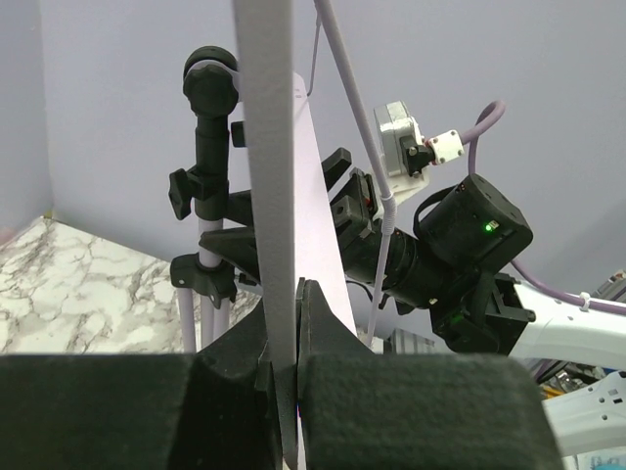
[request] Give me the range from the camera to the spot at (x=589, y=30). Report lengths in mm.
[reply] It's about 477 millimeters away.
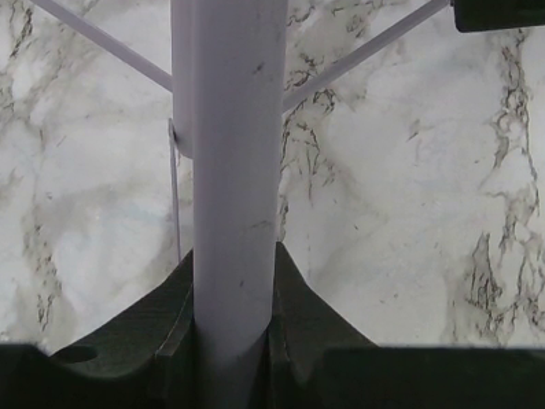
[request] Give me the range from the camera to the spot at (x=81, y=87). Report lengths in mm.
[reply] It's about 272 millimeters away.
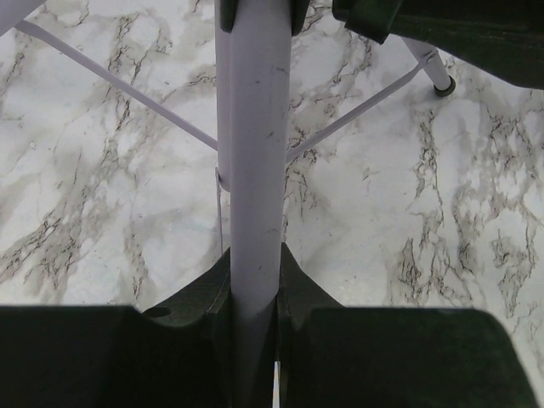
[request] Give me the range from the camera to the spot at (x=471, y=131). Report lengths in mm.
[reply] It's about 335 millimeters away.
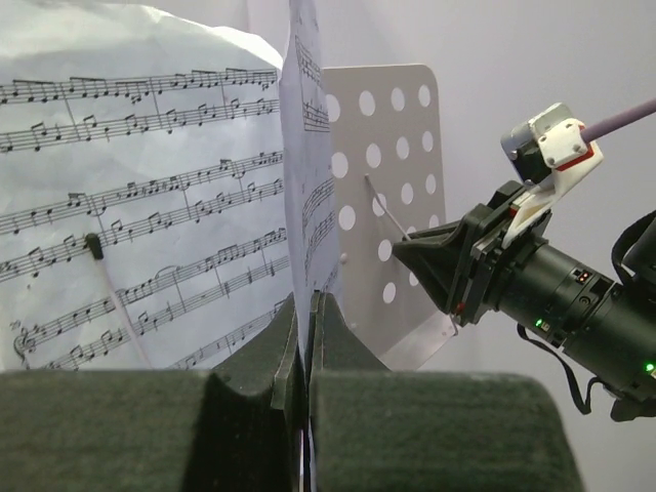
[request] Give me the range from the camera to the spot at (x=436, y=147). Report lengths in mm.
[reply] It's about 414 millimeters away.
